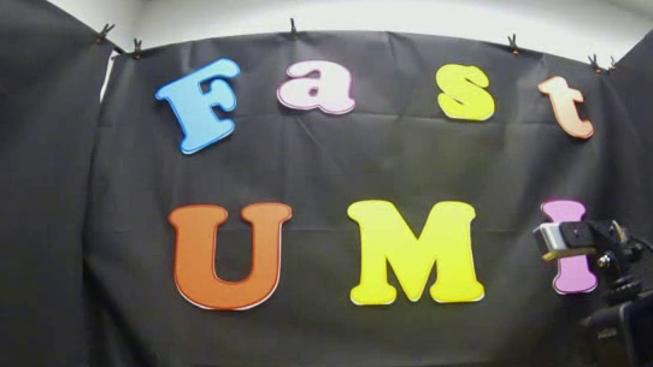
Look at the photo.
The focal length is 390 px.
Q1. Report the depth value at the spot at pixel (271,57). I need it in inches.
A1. about 45.4 in

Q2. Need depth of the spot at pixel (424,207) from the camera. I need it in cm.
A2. about 94.1 cm

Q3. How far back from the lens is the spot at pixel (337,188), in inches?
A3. about 37.8 in

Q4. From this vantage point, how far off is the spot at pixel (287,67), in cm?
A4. about 113.4 cm

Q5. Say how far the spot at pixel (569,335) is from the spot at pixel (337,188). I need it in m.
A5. about 0.737 m

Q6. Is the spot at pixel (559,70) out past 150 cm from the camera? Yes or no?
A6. no

